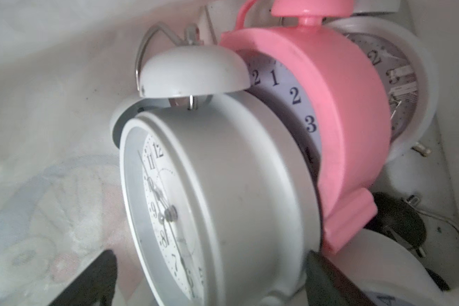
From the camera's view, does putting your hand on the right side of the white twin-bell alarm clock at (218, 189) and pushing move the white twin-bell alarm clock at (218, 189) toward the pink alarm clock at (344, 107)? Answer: no
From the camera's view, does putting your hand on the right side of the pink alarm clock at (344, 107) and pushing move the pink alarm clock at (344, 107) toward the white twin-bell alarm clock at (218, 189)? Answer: yes
